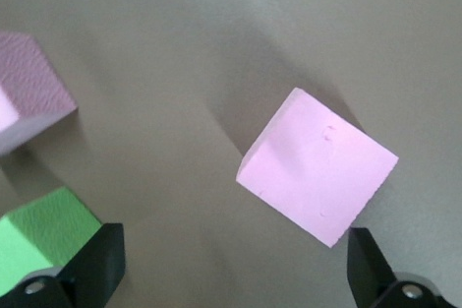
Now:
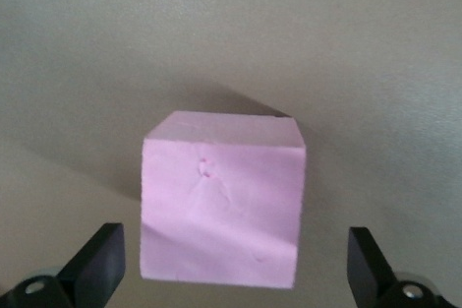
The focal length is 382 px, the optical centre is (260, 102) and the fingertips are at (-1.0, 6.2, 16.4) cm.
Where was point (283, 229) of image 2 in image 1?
[351, 202]
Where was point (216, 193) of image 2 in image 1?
[324, 153]
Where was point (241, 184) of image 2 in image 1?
[344, 157]
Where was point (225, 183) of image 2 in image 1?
[334, 151]
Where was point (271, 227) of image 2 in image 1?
[344, 196]
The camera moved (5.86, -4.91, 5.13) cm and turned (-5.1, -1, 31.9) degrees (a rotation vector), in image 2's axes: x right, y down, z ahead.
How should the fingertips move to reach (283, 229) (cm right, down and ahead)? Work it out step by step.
In image 1: (351, 202)
Lens distortion: small
Without the rotation = (351, 202) rotated by (5.1, 1, -31.9) degrees = (386, 105)
Parallax in y = 105 - 229 = -124 px
Pixels from centre = 105 - 102 = 3 px
Depth = (focal length · move down - pixels from centre · move ahead) / parallax = (382 · (-4.91) - 3 · 5.13) / (-124) = (-1875.62 - 15.39) / (-124) = -1891.01 / (-124) = 15.3 cm
Right of the camera = (x - centre x) · depth / focal length = (283 - 260) · 15.3 / 382 = 0.9 cm
Down from the camera = (y - centre y) · depth / focal length = (229 - 102) · 15.3 / 382 = 5.1 cm
Offset = (right, down, depth) - fingertips = (0.9, 5.1, 15.3) - (-1.0, 6.2, 16.4) = (1.9, -1.1, -1.1) cm
Would closing now pinch that exact spot? maybe
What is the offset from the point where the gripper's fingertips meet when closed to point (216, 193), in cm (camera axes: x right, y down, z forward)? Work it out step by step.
In image 1: (324, 153)
Lens distortion: small
Without the rotation = (324, 153) rotated by (5.1, 1, -31.9) degrees = (338, 77)
Parallax in x = 338 - 216 = 122 px
Pixels from centre = 338 - 260 = 78 px
Depth = (focal length · move right - pixels from centre · move ahead) / parallax = (382 · 5.86 - 78 · 5.13) / 122 = (2238.52 - 400.14) / 122 = 1838.38 / 122 = 15.1 cm
Right of the camera = (x - centre x) · depth / focal length = (216 - 260) · 15.1 / 382 = -1.7 cm
Down from the camera = (y - centre y) · depth / focal length = (193 - 102) · 15.1 / 382 = 3.6 cm
Offset = (right, down, depth) - fingertips = (-1.7, 3.6, 15.1) - (-1.0, 6.2, 16.4) = (-0.7, -2.6, -1.3) cm
Would closing now pinch that exact spot? no
